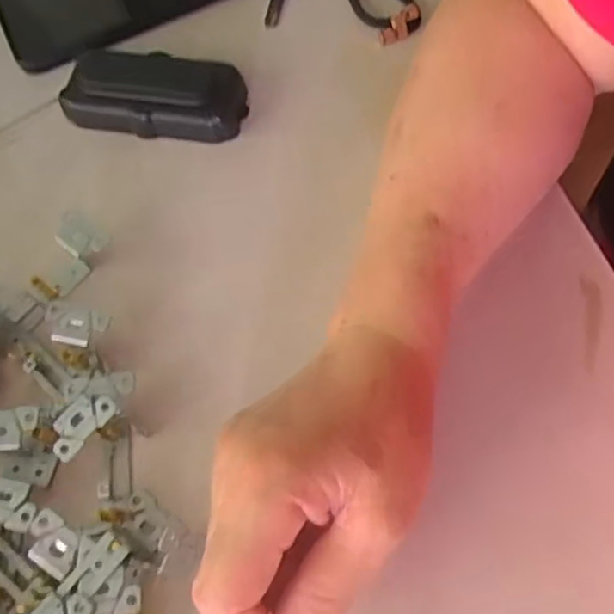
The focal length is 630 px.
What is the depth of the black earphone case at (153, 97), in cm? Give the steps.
Edges: (59, 93), (249, 107)
Actual span ≈ 11.4 cm
Span in pixels = √((249 − 59)² + (107 − 93)²) = 191 px
Distance from the camera = focal length × actual span / span in pixels = 630 × 11.4 / 191 = 37.6 cm
